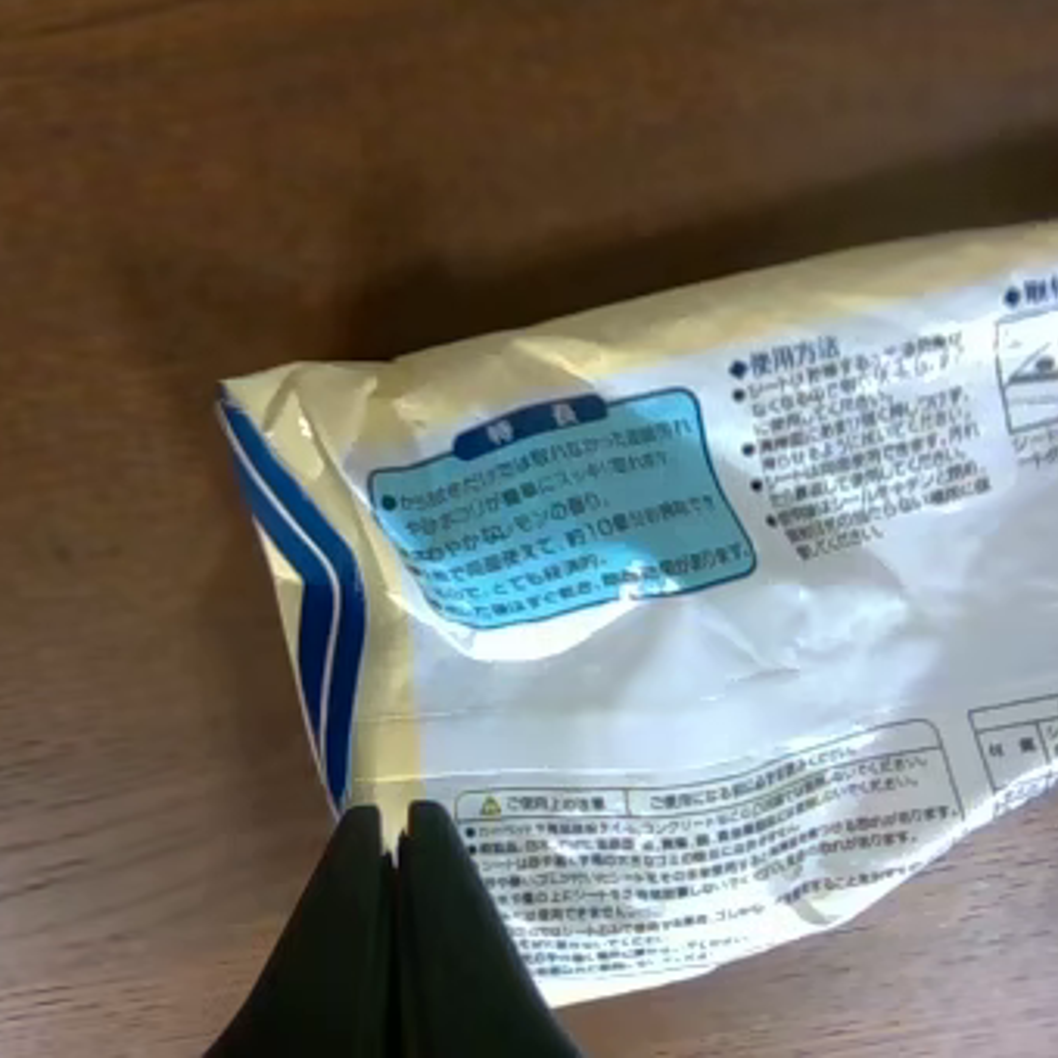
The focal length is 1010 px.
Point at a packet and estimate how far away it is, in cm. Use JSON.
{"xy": [807, 561], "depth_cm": 16.5}
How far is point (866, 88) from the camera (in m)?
0.178
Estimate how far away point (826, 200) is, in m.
0.182
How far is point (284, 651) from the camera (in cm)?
20.0
